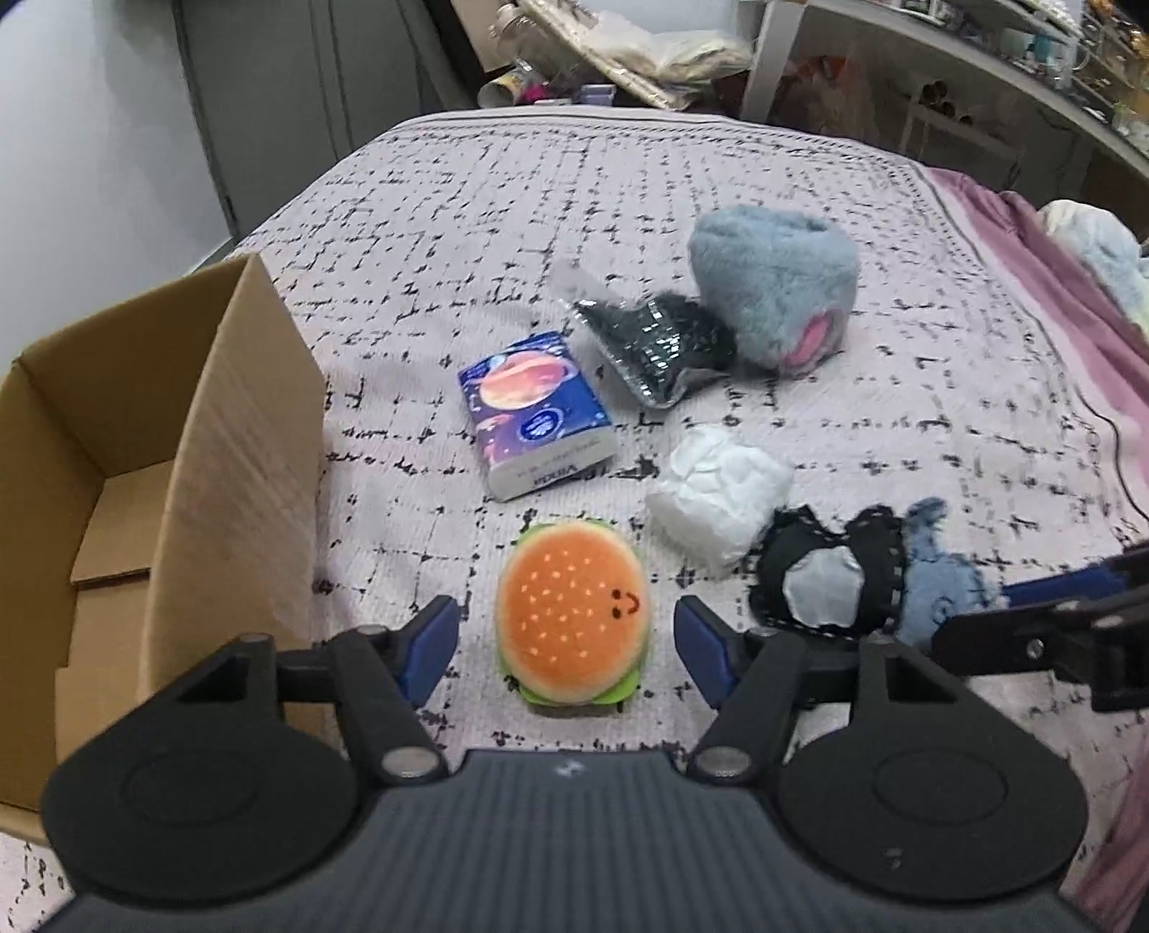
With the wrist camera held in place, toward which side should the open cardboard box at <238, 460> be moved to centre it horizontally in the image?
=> Right
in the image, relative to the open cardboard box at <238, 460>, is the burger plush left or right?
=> Right
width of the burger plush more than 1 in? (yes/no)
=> Yes
